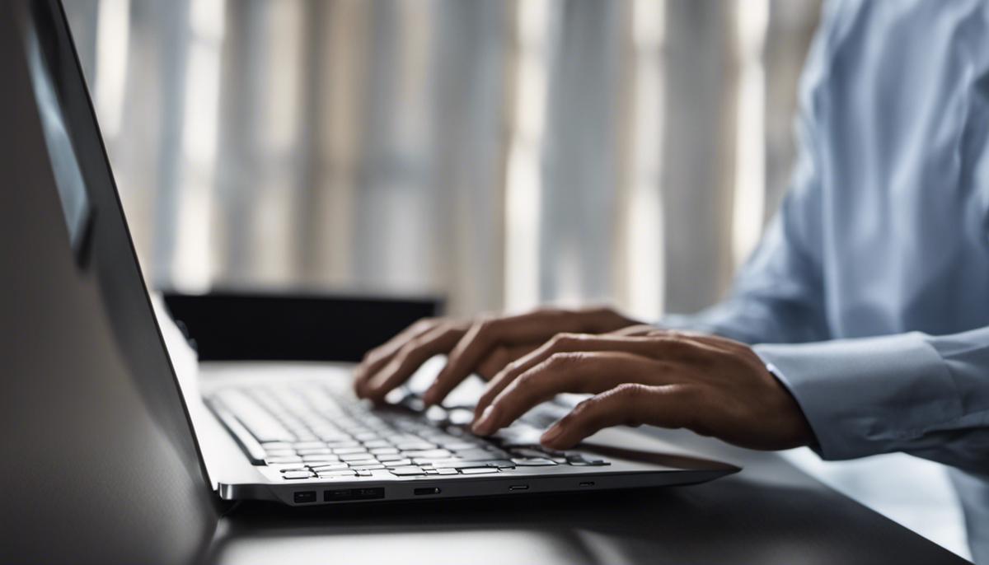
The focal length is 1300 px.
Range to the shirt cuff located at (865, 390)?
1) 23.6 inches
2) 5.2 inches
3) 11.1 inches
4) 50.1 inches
1
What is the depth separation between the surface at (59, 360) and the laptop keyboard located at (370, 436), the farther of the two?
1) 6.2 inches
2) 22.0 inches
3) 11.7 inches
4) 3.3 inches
1
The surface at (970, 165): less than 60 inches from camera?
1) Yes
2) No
1
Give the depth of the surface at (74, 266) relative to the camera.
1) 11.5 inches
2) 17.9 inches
2
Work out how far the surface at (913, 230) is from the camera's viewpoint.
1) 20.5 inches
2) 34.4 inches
2
